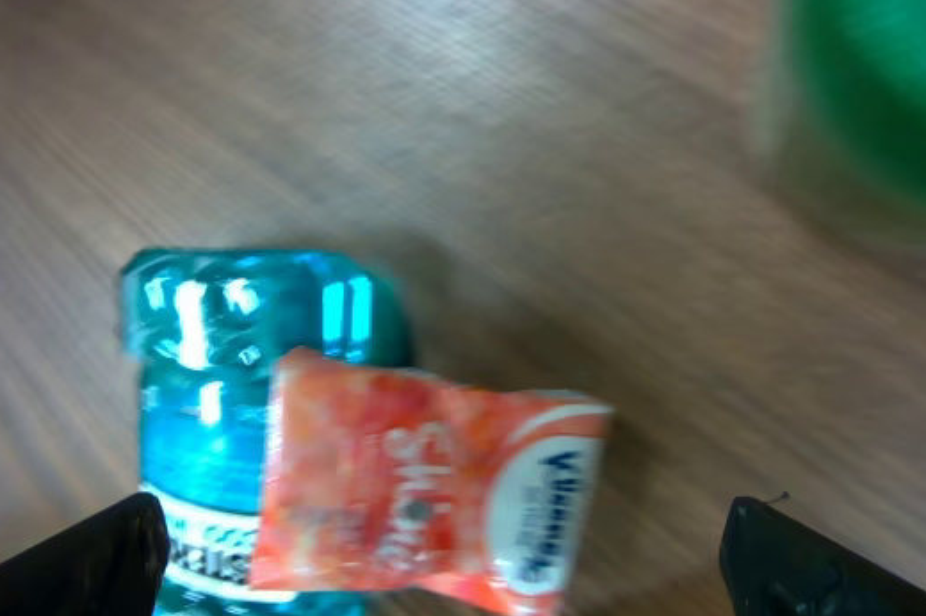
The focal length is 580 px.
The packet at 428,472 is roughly 4.3 centimeters across.
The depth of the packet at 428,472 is 11.9 centimeters.
